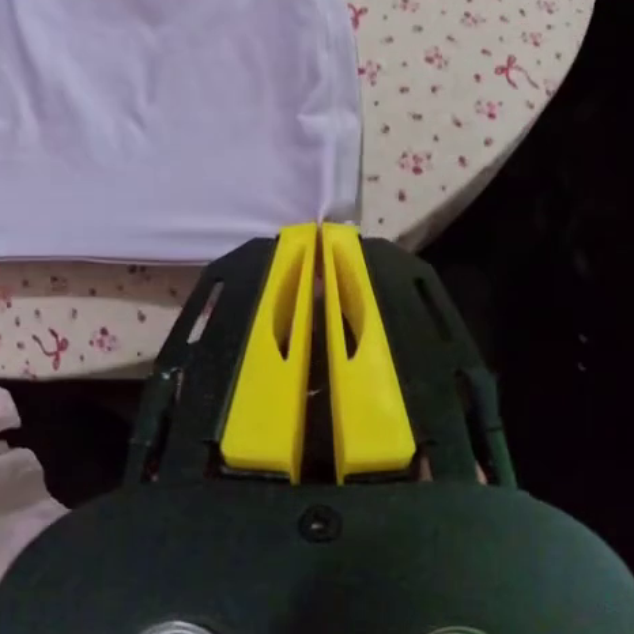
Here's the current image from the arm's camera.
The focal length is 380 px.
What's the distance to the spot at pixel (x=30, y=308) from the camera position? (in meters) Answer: 0.282
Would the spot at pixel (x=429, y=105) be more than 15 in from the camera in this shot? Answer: no
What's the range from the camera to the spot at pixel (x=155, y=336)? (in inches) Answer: 10.7
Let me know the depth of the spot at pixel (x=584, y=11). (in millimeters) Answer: 238
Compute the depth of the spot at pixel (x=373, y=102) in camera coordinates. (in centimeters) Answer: 25.7
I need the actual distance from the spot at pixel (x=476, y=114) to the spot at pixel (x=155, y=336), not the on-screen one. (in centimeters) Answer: 29.8
